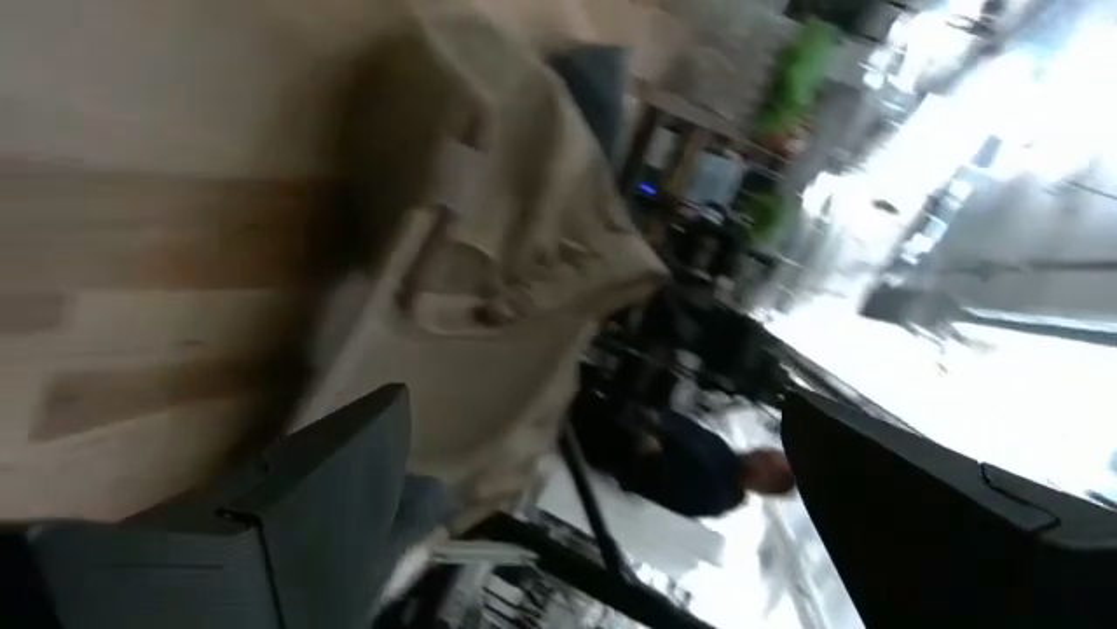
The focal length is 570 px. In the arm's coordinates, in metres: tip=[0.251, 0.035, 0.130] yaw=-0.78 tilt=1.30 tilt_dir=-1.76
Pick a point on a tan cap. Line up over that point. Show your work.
Tan cap: pixel (507, 280)
Going straight down, the gripper lands at: (70, 155)
Error right in the image ~ 0.069 m
Error up in the image ~ -0.178 m
Image right, in the arm's axes = (cos(yaw), sin(yaw)) = (cos(-0.78), sin(-0.78)) = (0.711, -0.703)
Image up, in the arm's axes = (-sin(yaw), cos(yaw)) = (0.703, 0.711)
Move = error right * image right + error up * image up = 0.069 * (0.711, -0.703) + (-0.178) * (0.703, 0.711) = (-0.076, -0.175) m
New position = tip + move = (0.251, 0.035) + (-0.076, -0.175) = (0.175, -0.140) m
Length of the move = sqrt((-0.076)**2 + (-0.175)**2) = 0.191 m
Lined up before the move (within 0.02 m)? 0.191 >= 0.02, so no
